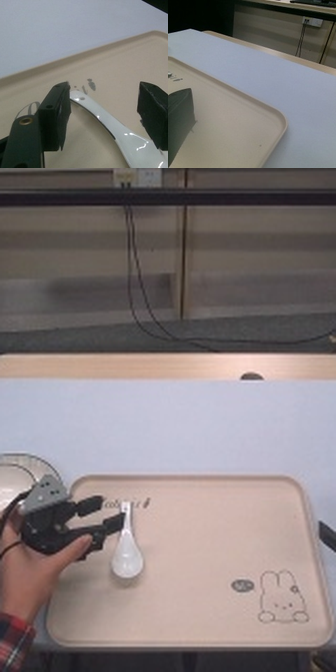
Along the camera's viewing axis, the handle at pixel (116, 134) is 13.6cm out.
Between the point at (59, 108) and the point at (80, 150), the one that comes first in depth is the point at (59, 108).
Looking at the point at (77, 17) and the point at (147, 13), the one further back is the point at (147, 13).
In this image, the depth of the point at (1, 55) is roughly 19.1cm.
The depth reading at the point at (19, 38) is 22.3cm.
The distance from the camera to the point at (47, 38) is 23.9cm.
